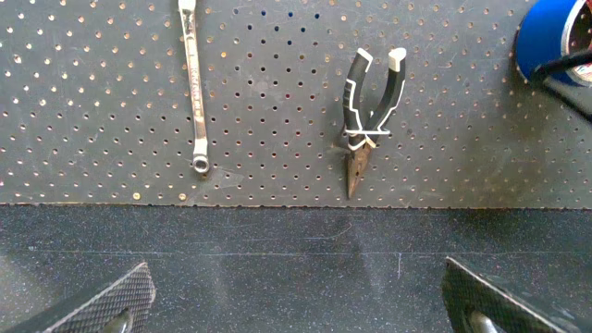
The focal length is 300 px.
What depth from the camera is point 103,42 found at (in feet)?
0.929

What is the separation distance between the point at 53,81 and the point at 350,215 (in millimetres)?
342

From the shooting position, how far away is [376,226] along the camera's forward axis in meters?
0.339

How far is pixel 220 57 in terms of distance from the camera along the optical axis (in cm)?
29.5

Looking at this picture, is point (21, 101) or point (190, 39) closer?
point (190, 39)

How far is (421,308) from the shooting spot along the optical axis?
0.254m

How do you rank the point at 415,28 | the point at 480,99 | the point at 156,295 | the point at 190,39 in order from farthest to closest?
the point at 480,99 > the point at 415,28 > the point at 190,39 > the point at 156,295

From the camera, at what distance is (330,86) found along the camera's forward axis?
0.312m

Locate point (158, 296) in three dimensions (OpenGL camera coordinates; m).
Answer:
(-0.111, -0.109, -0.251)

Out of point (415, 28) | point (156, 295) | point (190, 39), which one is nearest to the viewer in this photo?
point (156, 295)

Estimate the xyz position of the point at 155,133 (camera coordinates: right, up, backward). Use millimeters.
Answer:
(-143, 36, -318)

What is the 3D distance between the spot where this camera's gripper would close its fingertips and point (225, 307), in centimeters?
17.8

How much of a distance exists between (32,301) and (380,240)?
31.7 centimetres

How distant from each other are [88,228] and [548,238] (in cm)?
50.4

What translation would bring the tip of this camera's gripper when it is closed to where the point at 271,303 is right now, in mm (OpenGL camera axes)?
(-16, -79, -154)

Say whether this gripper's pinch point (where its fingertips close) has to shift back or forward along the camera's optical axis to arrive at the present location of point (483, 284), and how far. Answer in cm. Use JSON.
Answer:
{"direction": "back", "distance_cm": 2.2}

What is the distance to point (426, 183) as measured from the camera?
361 millimetres

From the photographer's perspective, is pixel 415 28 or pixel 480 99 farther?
pixel 480 99

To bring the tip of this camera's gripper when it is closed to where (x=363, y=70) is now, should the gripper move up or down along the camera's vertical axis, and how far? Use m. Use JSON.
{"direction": "up", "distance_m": 0.119}

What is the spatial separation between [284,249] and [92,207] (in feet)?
0.739

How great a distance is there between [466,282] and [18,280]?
0.338m

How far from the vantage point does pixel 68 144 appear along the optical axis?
0.317 metres

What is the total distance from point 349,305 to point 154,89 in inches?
10.83

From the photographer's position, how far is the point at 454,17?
0.296 m

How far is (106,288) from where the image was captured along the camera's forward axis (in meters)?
0.080

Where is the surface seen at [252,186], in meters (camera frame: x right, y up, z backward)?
(-0.044, -0.022, -0.348)
